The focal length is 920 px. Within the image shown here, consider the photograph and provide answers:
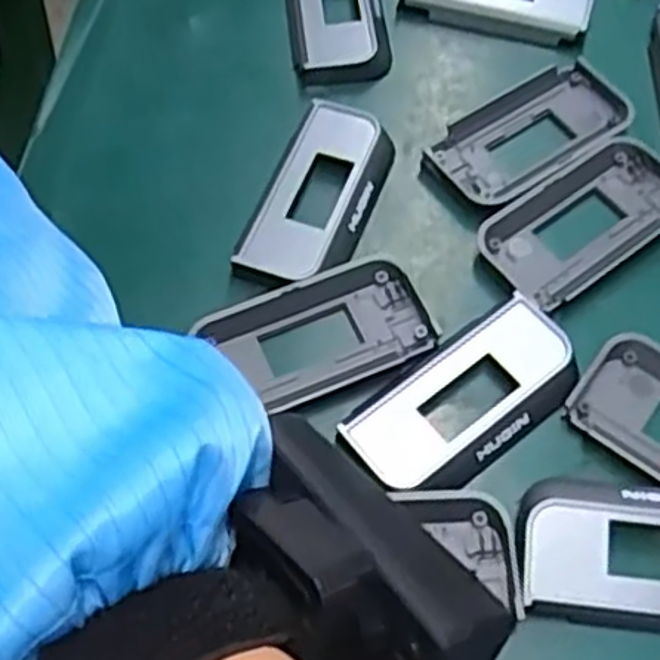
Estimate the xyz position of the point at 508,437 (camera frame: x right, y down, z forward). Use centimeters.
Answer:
(5.3, 3.2, 27.7)

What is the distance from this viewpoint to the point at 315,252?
0.994 ft

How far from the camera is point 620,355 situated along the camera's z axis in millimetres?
287

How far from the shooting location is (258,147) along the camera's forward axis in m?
0.337

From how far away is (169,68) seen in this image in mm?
348

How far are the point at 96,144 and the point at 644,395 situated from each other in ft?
0.702

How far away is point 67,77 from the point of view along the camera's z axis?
343mm

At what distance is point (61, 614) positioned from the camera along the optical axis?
15.1 centimetres

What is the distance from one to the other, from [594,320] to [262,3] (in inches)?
7.15

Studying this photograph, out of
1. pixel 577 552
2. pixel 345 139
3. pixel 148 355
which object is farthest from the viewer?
pixel 345 139

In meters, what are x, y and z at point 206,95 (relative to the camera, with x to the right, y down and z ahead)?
(-0.048, -0.091, 0.349)

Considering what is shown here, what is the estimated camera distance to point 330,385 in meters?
0.284

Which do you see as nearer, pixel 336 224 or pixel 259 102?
pixel 336 224

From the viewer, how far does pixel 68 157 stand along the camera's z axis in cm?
34.1

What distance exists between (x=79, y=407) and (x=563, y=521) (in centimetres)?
13.9

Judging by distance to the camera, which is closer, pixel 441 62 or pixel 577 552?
pixel 577 552

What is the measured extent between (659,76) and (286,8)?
0.477 ft

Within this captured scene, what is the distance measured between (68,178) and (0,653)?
227 millimetres

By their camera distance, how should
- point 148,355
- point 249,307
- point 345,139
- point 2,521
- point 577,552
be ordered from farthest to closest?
1. point 345,139
2. point 249,307
3. point 577,552
4. point 148,355
5. point 2,521

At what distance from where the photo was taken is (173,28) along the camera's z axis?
0.352 meters

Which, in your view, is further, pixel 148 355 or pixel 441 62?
pixel 441 62

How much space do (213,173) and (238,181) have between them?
0.48 inches

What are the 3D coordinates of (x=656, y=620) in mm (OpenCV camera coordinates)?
(87, 77, 251)
